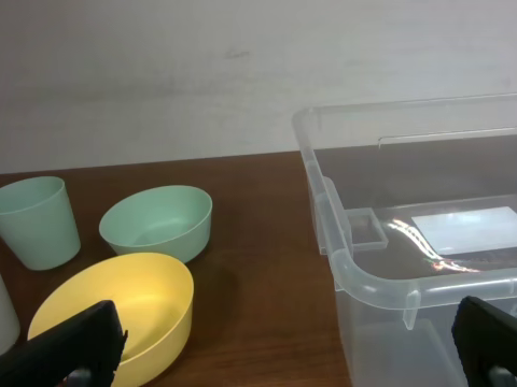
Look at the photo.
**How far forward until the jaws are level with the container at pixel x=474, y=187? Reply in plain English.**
Only counting the approach direction, the container at pixel x=474, y=187 is forward of the fingertip plane by 32.5 centimetres.

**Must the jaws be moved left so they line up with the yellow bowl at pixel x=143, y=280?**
Yes

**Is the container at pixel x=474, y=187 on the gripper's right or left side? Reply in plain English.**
To grasp the container at pixel x=474, y=187, the jaws have to slide right.

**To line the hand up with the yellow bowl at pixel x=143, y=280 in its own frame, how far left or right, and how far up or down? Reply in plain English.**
The sideways and vertical offset from the gripper's axis to the yellow bowl at pixel x=143, y=280 is 13.4 centimetres to the left and 13.7 centimetres down.

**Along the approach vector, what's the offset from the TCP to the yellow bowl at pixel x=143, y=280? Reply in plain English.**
In the gripper's forward direction, the gap from the tips to the yellow bowl at pixel x=143, y=280 measures 17.9 centimetres.

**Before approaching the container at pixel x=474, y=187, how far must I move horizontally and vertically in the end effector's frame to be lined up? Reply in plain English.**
The in-plane displacement from the gripper axis to the container at pixel x=474, y=187 amounts to 22.8 centimetres to the right and 11.2 centimetres down.

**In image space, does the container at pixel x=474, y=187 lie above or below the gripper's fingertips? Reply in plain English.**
The container at pixel x=474, y=187 appears above the gripper's fingertips in the photo.

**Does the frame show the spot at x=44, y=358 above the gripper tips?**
No.

